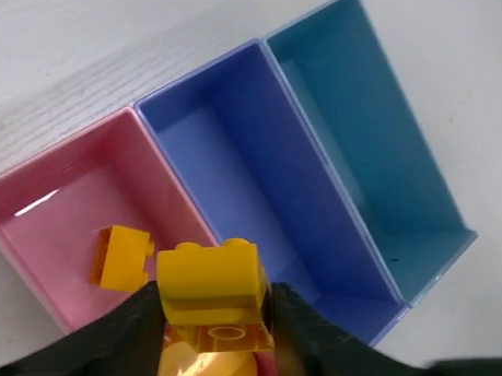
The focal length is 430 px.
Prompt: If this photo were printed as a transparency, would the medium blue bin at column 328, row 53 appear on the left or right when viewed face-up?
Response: right

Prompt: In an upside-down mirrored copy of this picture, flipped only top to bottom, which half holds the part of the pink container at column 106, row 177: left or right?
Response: left

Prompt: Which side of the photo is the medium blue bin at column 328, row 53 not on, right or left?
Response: left

